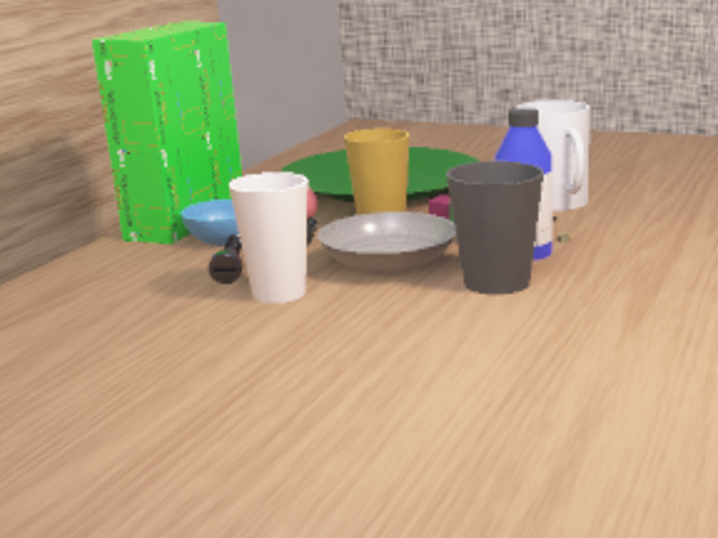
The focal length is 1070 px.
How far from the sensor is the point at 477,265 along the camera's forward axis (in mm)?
959

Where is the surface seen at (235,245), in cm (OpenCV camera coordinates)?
(-11.9, -2.3, 108.1)

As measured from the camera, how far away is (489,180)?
1.00 meters

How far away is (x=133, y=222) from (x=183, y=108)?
132 millimetres

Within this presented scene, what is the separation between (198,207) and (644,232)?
1.569 feet

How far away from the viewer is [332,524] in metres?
0.62

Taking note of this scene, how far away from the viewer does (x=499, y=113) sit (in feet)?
5.48

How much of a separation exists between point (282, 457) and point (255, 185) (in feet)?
1.16

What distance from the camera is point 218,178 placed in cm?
124.6

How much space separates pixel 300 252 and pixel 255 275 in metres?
0.04

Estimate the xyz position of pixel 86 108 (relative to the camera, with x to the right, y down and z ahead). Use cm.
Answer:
(-36.8, -21.8, 154.6)

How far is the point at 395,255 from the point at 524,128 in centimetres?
17.9

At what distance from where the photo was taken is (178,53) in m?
1.16

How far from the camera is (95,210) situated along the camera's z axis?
5.183ft

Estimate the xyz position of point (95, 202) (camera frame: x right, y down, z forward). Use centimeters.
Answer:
(-36.4, -9.1, 157.9)

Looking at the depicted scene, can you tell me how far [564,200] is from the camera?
3.968ft

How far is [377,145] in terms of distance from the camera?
43.64 inches
